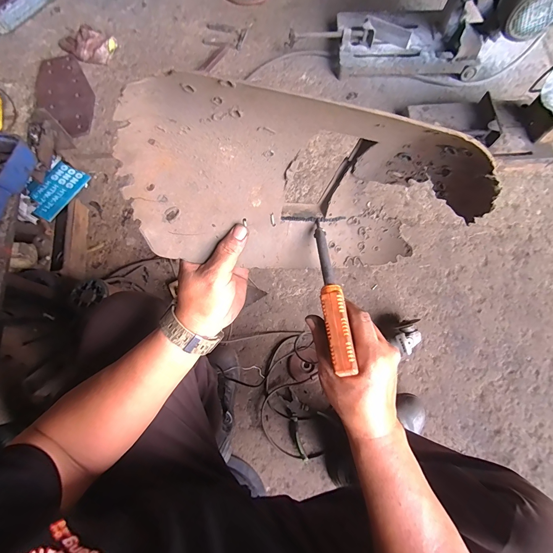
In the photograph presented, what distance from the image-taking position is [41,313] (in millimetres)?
886

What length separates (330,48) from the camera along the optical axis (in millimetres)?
1202

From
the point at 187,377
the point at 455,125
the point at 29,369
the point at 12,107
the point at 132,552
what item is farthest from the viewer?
the point at 455,125

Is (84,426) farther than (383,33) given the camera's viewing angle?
No

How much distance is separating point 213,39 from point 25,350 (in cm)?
134.6

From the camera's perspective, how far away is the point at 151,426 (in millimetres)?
411

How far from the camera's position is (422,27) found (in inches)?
45.35

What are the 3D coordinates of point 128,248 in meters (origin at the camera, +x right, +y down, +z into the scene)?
(-0.465, -0.087, 0.946)

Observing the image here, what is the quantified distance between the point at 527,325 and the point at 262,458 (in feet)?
2.686

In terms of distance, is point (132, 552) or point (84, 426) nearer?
point (132, 552)

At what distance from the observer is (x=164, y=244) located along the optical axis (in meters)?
0.298

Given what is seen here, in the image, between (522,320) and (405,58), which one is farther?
(405,58)

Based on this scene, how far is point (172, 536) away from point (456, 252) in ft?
3.198

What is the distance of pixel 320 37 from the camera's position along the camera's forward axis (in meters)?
1.175

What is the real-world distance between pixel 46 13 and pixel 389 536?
2.034m

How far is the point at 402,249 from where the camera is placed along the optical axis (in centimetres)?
35.7

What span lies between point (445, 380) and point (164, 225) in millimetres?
841

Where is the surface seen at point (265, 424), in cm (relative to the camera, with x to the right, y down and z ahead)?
(-2.9, 39.1, 79.3)

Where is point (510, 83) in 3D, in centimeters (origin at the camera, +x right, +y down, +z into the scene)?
(89.1, -73.8, 114.9)

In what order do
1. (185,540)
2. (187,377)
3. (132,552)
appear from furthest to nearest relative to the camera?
(187,377)
(185,540)
(132,552)

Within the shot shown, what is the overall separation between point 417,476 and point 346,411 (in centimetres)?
8.7

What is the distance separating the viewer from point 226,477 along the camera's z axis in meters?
0.456

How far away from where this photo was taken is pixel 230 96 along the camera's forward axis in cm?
19.3
